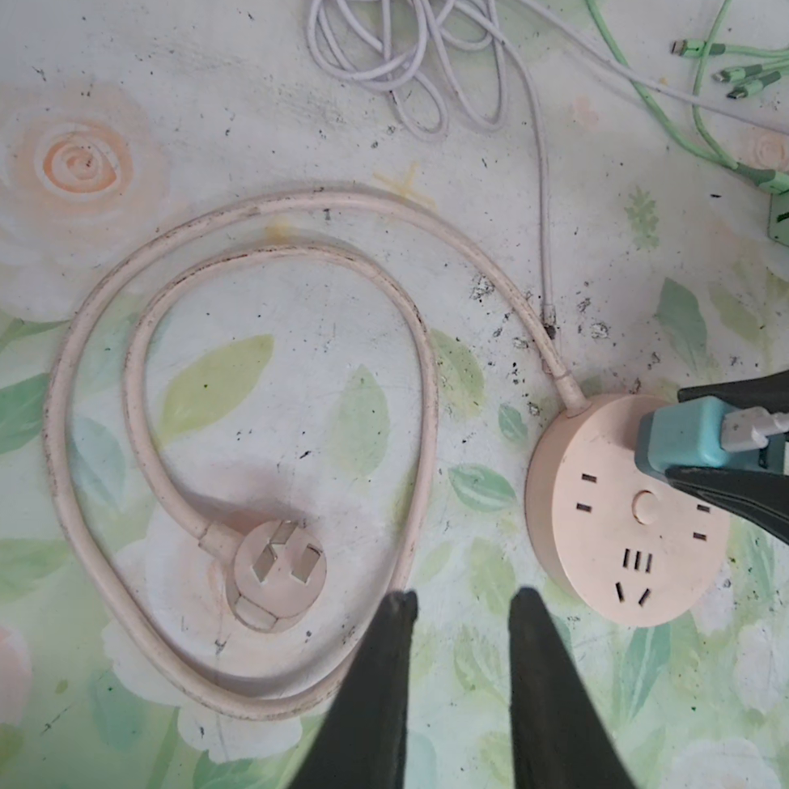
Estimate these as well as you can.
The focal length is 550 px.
Question: Should the gripper move to the right or to the left in order to line up with the round pink socket hub?
Answer: Right.

Question: Reply with right or left: which side of the three-pin plug at <274, 568> is the round pink socket hub on in the image?
Answer: Right.

Question: The small teal charger plug at <681, 443> to the right of the gripper? Yes or no?
Answer: Yes.

Question: As the frame is displayed, does the small teal charger plug at <681, 443> sit down or up from the three-pin plug at <274, 568>?
Answer: Up.

